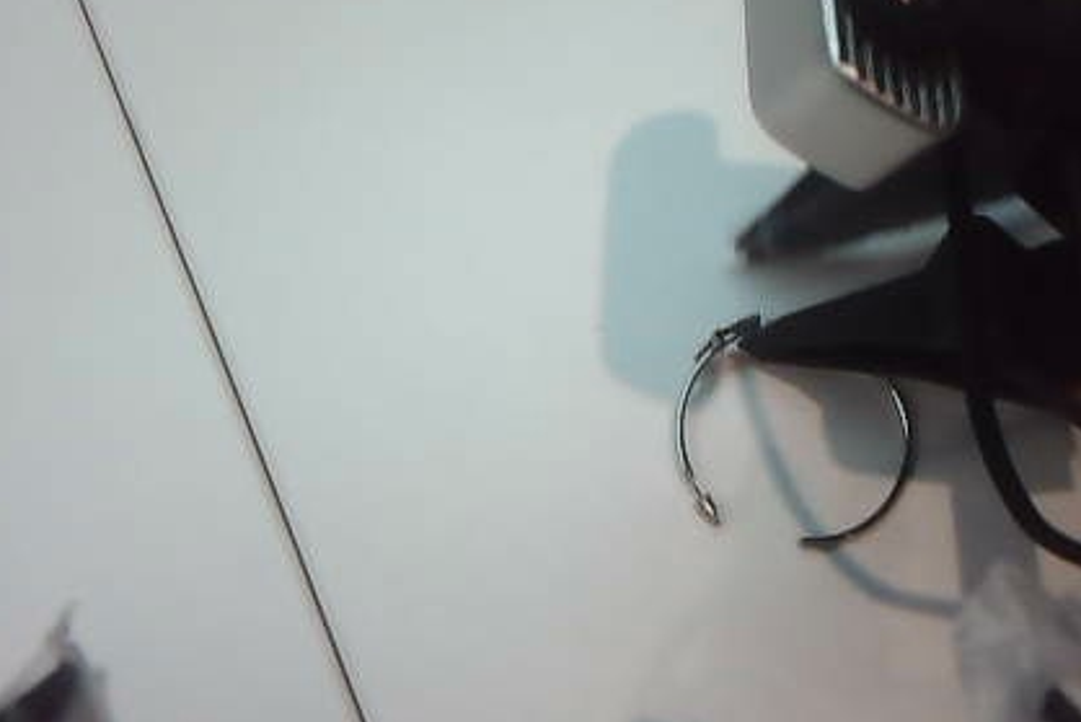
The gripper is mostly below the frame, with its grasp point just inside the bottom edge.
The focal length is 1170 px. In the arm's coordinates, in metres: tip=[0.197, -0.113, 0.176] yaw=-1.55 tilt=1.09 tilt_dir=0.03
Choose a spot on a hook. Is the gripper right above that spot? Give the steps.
Hook: at (730, 335)
Spot straight below the gripper: below the picture
Error right in the picture ≈ 0.026 m
Error up in the picture ≈ 0.114 m
Picture right, in the arm's axes = (cos(yaw), sin(yaw)) = (cos(-1.55), sin(-1.55)) = (0.021, -1.000)
Picture up, in the arm's axes = (-sin(yaw), cos(yaw)) = (1.000, 0.021)
Move = error right × picture right + error up × picture up = 0.026 × (0.021, -1.000) + 0.114 × (1.000, 0.021) = (0.115, -0.024) m
Target = tip + move = (0.197, -0.113) + (0.115, -0.024) = (0.312, -0.137) m
Length of the move = √(0.115² + (-0.024)²) = 0.117 m
Lined up (within 0.02 m)? 0.117 ≥ 0.02, so no
